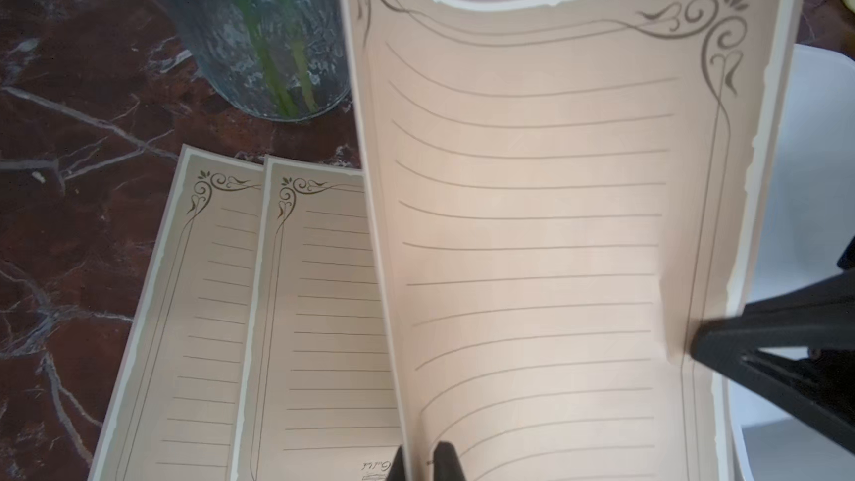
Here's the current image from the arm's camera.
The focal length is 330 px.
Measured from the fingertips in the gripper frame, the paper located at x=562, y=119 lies 5.1 cm right, 7.9 cm up and 7.4 cm forward.
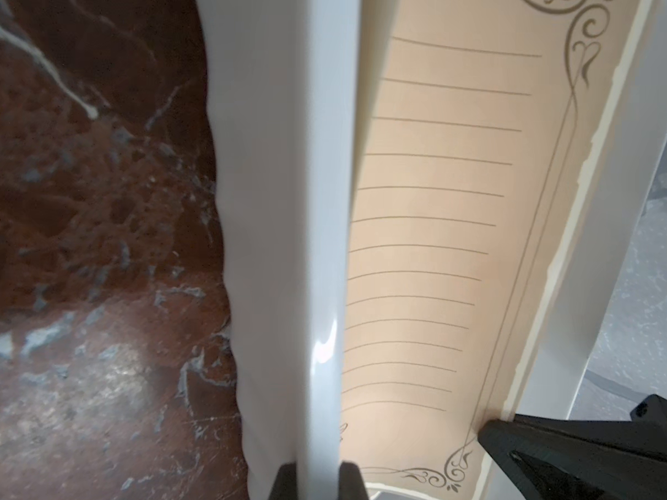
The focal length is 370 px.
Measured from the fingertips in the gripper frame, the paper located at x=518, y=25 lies 7.4 cm right, 10.3 cm up and 10.0 cm forward.
